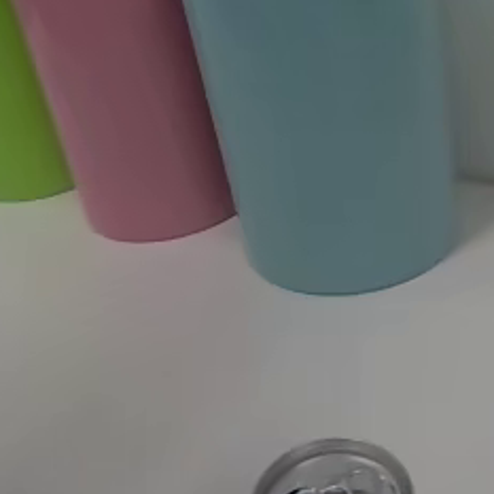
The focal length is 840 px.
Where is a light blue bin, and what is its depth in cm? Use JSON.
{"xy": [321, 58], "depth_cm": 45.5}
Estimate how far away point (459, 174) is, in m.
0.626
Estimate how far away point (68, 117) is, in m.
0.601
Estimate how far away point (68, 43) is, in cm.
56.2
